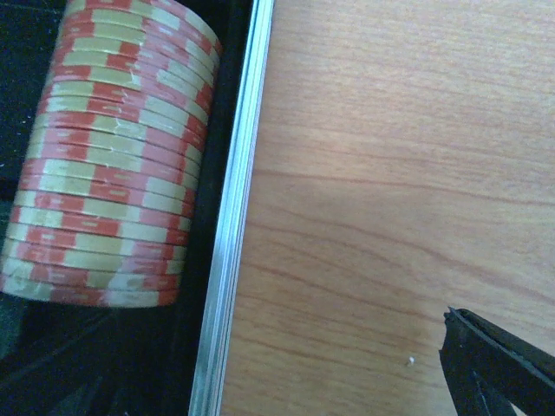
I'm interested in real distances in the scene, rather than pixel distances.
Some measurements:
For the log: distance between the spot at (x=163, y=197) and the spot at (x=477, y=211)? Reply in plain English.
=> Straight-line distance, the spot at (x=163, y=197) to the spot at (x=477, y=211): 9.9 centimeters.
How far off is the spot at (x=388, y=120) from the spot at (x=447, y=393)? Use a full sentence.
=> The 3D distance between the spot at (x=447, y=393) and the spot at (x=388, y=120) comes to 8.9 centimeters.
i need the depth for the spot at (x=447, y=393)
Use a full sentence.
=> The spot at (x=447, y=393) appears at a camera distance of 10.3 centimeters.
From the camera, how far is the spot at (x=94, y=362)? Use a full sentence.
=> Measured from the camera, the spot at (x=94, y=362) is 7.8 centimeters away.
